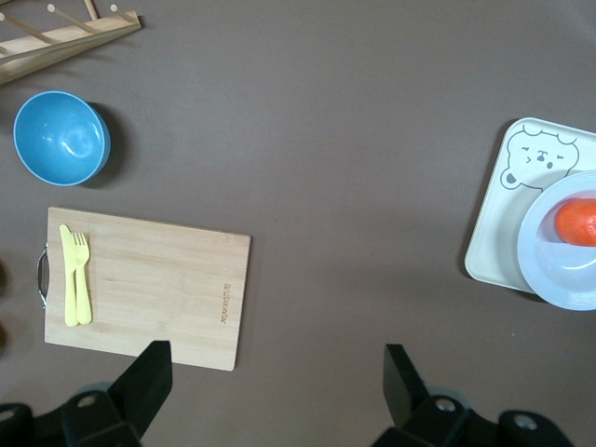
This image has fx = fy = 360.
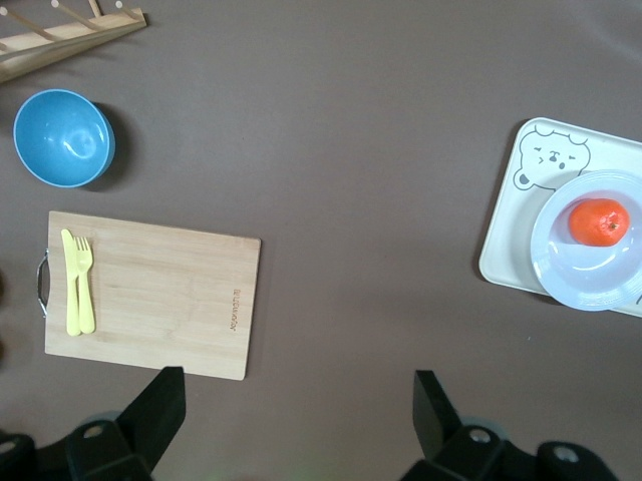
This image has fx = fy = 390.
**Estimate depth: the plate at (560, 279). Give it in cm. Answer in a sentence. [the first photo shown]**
The camera is separated from the plate at (560, 279) by 58.8 centimetres.

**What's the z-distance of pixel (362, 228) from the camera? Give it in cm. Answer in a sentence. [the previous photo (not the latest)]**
The distance between the lens and pixel (362, 228) is 58.8 centimetres.

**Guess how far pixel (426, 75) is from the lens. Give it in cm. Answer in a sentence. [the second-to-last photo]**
The z-distance from the camera to pixel (426, 75) is 54.8 centimetres.

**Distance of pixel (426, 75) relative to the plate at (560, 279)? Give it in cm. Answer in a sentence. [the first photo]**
Pixel (426, 75) lies at a distance from the plate at (560, 279) of about 39.7 centimetres.

